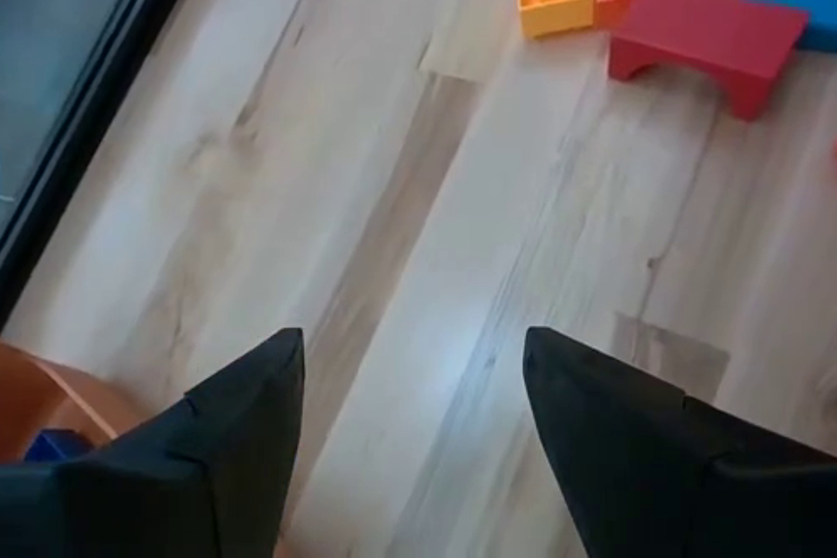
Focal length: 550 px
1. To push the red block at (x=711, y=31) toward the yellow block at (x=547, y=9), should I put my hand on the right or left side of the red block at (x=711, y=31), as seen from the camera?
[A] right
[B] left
[A] right
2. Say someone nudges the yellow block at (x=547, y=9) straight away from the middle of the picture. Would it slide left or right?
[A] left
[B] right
[B] right
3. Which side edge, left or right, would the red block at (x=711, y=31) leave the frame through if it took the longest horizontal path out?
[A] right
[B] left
[B] left
